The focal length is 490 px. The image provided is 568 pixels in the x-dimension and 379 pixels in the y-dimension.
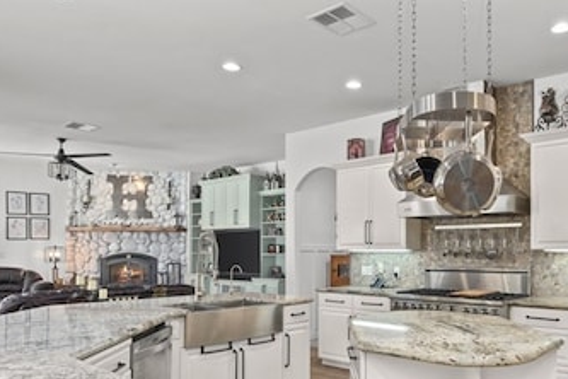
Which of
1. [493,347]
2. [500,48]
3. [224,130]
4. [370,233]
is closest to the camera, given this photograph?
[493,347]

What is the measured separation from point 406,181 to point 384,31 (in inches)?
57.1

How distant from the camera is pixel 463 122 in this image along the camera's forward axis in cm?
242

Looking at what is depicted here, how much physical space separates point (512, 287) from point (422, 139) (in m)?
2.36

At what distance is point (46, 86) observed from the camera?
533 cm

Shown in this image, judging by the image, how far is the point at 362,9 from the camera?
3.37 m

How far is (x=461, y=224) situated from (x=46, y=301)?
402cm

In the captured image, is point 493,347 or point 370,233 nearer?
point 493,347

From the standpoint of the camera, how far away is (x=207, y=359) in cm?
341

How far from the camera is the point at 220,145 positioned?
7806mm

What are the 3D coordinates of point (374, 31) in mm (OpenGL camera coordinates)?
(682, 1134, -3667)

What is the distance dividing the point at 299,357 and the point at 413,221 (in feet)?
6.79

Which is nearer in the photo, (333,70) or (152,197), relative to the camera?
(333,70)

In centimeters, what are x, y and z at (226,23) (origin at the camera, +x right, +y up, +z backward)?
(-36, 113, -372)

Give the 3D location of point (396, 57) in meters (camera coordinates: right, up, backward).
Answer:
(0.95, 1.08, -4.10)

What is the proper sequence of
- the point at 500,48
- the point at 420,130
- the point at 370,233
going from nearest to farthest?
the point at 420,130 → the point at 500,48 → the point at 370,233

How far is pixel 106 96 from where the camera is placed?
5.59 m

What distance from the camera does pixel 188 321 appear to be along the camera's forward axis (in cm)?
334

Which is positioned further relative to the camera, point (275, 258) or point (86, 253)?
point (86, 253)

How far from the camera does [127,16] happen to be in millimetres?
3729

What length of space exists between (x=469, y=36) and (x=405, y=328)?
7.80 feet

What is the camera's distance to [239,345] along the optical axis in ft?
11.8

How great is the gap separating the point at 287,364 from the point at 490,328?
205 centimetres
